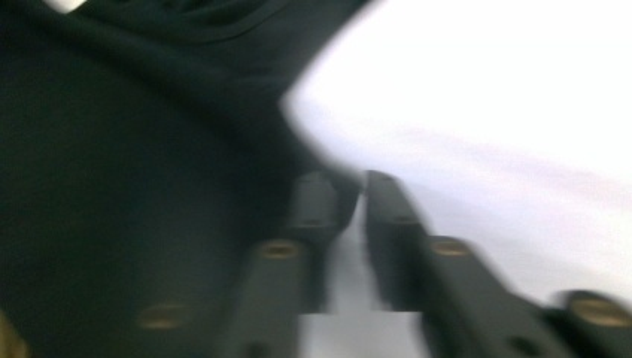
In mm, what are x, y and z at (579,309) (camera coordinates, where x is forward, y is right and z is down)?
(55, 45, 22)

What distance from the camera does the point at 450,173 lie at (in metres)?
0.160

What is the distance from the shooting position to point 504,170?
15.6cm

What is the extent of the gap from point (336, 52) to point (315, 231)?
16.6cm

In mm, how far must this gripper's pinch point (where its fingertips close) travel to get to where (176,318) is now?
69

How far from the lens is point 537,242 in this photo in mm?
138

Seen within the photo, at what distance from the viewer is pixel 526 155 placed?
0.520ft

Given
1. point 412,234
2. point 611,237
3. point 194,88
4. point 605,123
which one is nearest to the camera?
point 412,234

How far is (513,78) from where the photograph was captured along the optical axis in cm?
18.3

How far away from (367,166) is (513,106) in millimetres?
86

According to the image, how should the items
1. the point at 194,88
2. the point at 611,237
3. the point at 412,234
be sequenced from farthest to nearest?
the point at 194,88 > the point at 611,237 > the point at 412,234

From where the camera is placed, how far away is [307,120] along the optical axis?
190 millimetres

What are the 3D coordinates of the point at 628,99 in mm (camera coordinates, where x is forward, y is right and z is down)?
(164, 159, -40)

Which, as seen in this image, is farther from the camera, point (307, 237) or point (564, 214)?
point (564, 214)

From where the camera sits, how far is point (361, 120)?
0.184 meters

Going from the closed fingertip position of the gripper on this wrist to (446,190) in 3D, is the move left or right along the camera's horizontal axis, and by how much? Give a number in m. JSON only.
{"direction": "right", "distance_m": 0.054}

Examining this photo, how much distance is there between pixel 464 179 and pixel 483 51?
0.299ft

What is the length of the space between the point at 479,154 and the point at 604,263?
6.6cm

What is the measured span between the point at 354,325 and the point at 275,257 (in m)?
0.066

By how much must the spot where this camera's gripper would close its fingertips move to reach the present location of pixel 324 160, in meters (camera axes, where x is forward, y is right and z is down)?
(0.062, -0.004, -0.016)

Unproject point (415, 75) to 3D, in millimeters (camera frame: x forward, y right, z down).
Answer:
(194, 60, -62)

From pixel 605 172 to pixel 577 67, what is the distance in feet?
0.221

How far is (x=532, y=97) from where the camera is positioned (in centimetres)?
17.4

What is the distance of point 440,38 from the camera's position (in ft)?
0.673

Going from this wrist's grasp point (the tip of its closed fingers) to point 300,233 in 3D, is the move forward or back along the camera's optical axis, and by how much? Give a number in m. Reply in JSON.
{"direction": "back", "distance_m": 0.034}

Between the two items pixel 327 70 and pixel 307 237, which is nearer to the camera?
pixel 307 237

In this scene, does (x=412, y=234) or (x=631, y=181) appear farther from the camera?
(x=631, y=181)
